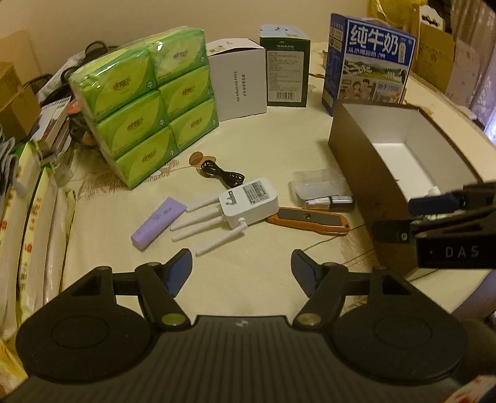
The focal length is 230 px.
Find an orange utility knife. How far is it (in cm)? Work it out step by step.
Position in the image: (321, 221)
Opposite edges: (307, 230), (311, 209)
Size in pixels = sqrt((311 - 307)**2 + (230 - 209)**2) = 21 px
Real size ~ 3.4 cm
Distance = focal length * real size / size in pixels = 230 * 3.4 / 21 = 37.2 cm
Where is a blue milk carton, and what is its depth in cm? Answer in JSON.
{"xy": [369, 56], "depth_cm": 42.5}
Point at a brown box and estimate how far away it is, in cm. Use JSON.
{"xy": [390, 150], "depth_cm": 47.2}
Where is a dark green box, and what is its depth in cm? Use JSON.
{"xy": [286, 45], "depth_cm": 47.2}
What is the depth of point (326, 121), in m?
0.555
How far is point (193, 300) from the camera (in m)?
0.293
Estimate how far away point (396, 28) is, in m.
0.878
